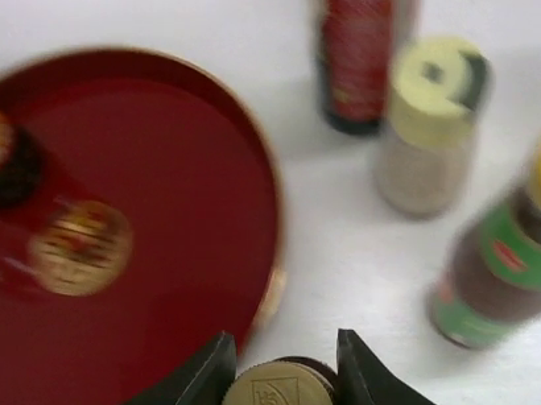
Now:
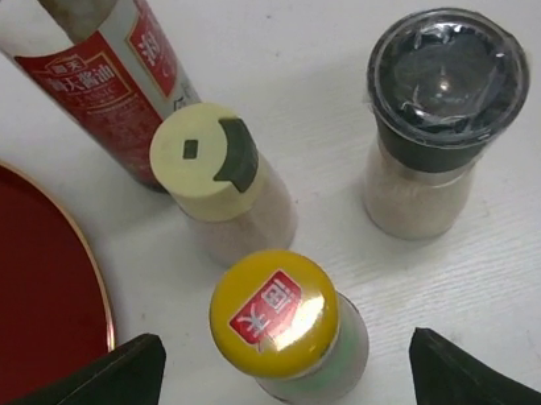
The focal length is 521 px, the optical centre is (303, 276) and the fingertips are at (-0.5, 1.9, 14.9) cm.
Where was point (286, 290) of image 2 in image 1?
out of view
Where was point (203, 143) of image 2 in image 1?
[443, 68]
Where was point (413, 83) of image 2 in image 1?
out of view
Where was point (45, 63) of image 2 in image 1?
out of view
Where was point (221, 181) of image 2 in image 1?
[455, 104]
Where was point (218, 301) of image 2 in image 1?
out of view
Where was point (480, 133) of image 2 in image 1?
out of view
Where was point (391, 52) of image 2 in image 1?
out of view
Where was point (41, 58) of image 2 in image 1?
out of view
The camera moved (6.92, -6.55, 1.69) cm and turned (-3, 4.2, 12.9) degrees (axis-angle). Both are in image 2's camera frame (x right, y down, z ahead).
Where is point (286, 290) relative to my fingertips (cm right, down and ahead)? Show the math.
Match in image 1: out of view, so can't triangulate
Depth by eye ≈ 13.0 cm
Right of the camera = (x − centre x) × depth / focal length = (286 − 303) × 13.0 / 521 = -0.4 cm
Down from the camera = (y − centre y) × depth / focal length = (290 − 276) × 13.0 / 521 = 0.3 cm
Offset = (right, down, depth) − fingertips = (-0.4, 0.3, 13.0) − (-0.5, 1.9, 14.9) = (0.1, -1.6, -1.9) cm
Between the fingers? no
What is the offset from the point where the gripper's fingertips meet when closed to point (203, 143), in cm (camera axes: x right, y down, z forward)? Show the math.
Match in image 1: (443, 68)
Lens distortion: small
Without the rotation = (443, 68) rotated by (3, -4.2, -12.9) degrees = (353, 17)
Shift in x = 353 − 203 = 150 px
Pixels from centre = 353 − 303 = 50 px
Depth = (focal length × move right − pixels from centre × move ahead) / shift = (521 × 6.92 − 50 × 1.69) / 150 = (3605.32 − 84.5) / 150 = 3520.82 / 150 = 23.5 cm
Right of the camera = (x − centre x) × depth / focal length = (203 − 303) × 23.5 / 521 = -4.5 cm
Down from the camera = (y − centre y) × depth / focal length = (143 − 276) × 23.5 / 521 = -6.0 cm
Offset = (right, down, depth) − fingertips = (-4.5, -6.0, 23.5) − (-0.5, 1.9, 14.9) = (-4.0, -7.9, 8.6) cm
Between the fingers? no
